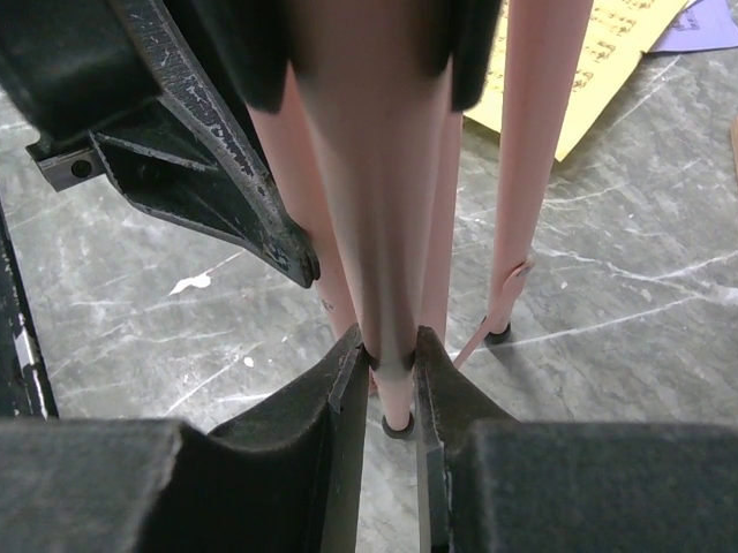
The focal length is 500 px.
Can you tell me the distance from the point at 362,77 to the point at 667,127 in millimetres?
405

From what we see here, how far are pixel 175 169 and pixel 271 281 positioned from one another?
0.220 m

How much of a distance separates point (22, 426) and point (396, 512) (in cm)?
29.6

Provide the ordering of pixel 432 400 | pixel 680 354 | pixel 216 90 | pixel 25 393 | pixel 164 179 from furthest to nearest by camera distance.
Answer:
1. pixel 25 393
2. pixel 680 354
3. pixel 164 179
4. pixel 216 90
5. pixel 432 400

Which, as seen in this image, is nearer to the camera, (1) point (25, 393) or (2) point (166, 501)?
(2) point (166, 501)

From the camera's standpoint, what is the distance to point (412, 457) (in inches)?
12.18

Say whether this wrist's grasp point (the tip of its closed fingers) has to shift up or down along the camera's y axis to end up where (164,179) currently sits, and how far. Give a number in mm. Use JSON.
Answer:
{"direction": "up", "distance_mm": 50}

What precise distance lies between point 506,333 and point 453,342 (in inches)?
1.42

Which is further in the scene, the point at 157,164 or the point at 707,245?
the point at 707,245

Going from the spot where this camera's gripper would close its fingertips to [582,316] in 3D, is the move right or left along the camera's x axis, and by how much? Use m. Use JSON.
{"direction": "right", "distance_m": 0.137}

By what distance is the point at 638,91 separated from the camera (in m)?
0.392

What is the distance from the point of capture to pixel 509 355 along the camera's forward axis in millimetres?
324

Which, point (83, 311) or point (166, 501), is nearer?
point (166, 501)

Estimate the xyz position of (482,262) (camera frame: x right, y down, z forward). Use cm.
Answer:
(8.2, -1.0, 35.5)

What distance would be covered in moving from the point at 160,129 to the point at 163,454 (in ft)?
0.461

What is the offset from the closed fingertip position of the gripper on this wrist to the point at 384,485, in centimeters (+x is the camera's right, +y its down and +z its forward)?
(0.3, 11.0, 15.7)

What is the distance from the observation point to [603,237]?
34.5cm

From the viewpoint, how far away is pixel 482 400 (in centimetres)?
8.7

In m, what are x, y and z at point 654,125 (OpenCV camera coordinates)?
(0.226, -0.120, 0.376)

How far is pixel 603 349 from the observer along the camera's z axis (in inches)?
12.33

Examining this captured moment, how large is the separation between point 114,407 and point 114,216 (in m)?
0.164

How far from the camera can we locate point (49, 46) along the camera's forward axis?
0.132 m

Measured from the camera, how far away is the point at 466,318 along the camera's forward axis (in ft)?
1.114

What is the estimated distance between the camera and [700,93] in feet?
1.246

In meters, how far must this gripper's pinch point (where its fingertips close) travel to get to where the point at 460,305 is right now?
0.203

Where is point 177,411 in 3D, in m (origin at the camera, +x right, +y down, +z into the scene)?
(-0.130, 0.092, 0.352)

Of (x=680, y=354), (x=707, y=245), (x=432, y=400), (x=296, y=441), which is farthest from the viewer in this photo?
(x=707, y=245)
